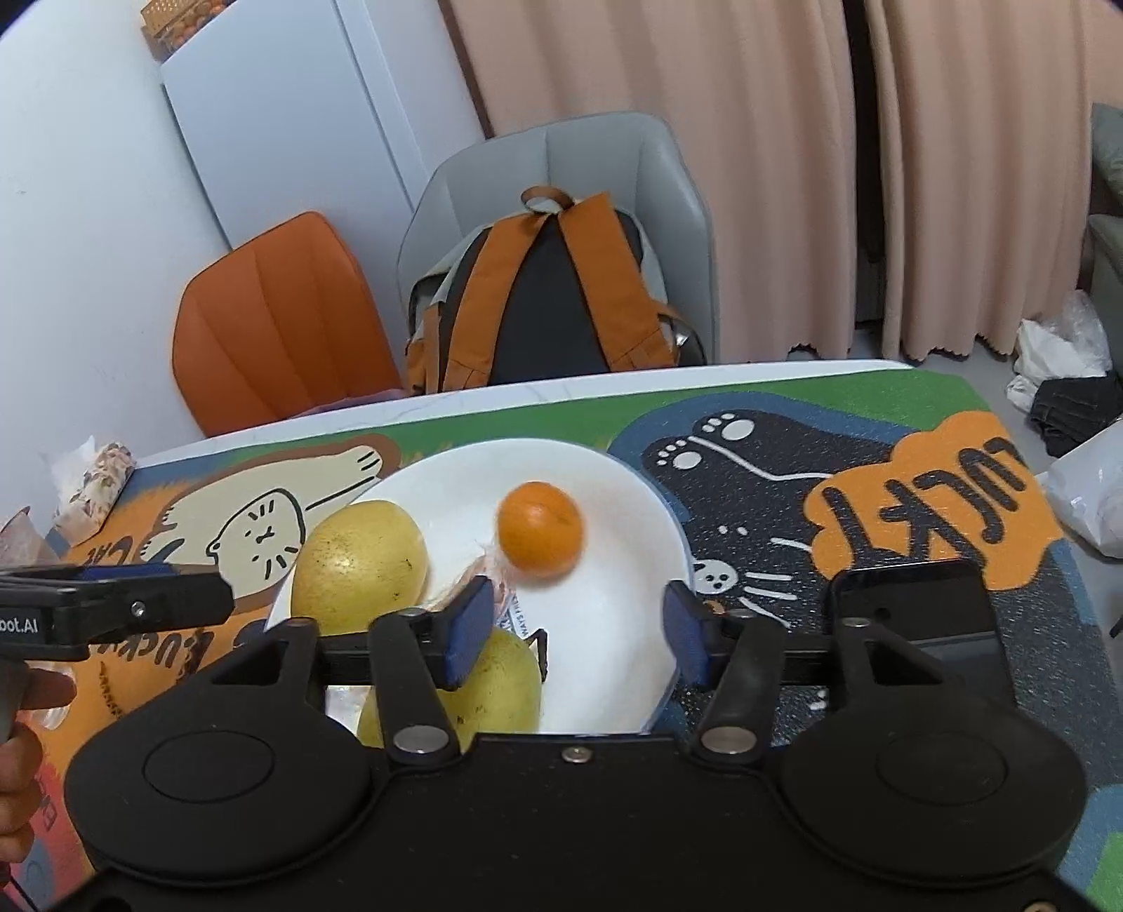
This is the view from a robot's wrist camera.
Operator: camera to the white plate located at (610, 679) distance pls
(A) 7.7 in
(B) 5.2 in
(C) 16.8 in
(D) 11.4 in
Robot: A
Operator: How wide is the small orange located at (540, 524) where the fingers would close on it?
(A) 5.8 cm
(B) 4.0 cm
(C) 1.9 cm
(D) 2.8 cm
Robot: B
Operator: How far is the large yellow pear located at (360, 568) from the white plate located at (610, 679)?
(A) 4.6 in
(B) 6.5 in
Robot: A
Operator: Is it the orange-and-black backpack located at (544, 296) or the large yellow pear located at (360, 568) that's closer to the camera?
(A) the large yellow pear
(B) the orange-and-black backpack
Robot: A
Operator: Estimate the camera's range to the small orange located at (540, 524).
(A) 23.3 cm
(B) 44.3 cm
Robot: A
